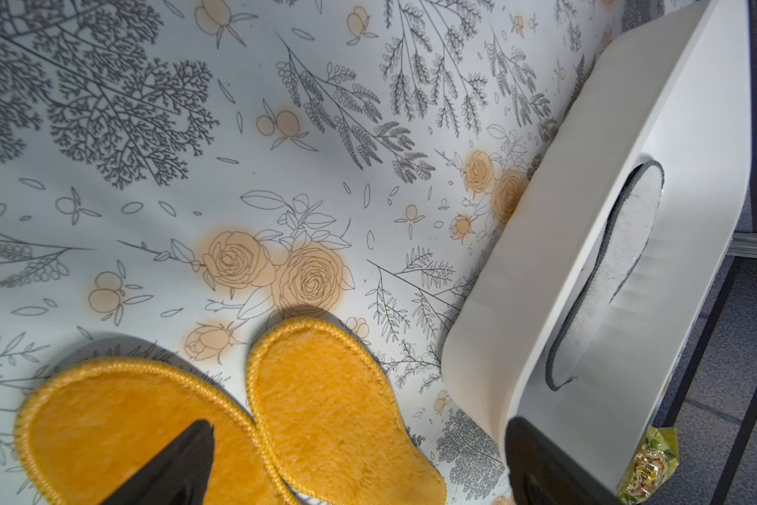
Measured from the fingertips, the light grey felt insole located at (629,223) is 357 millimetres away.
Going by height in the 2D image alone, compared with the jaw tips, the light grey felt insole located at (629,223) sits higher.
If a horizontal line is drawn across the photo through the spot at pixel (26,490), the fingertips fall above it.
